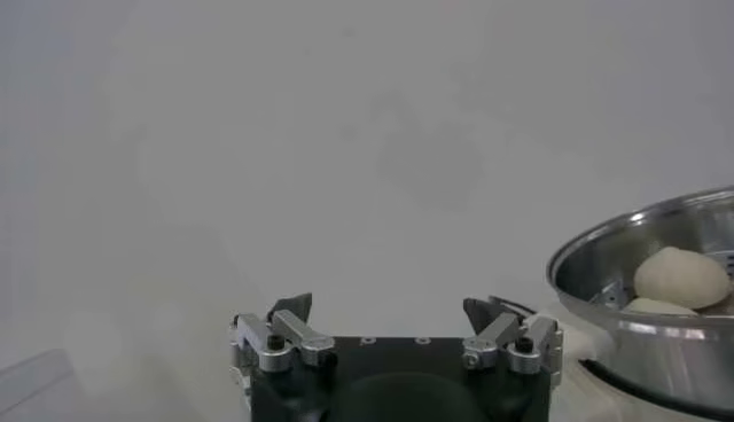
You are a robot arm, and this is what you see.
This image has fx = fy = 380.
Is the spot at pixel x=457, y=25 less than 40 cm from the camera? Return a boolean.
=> False
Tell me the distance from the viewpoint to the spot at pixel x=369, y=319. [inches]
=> 27.0 in.
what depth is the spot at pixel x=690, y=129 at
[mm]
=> 666 mm.
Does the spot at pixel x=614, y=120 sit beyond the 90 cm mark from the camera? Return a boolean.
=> False
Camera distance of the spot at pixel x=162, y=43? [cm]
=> 69.2 cm.
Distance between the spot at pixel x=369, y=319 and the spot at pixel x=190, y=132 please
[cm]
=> 47.0 cm.
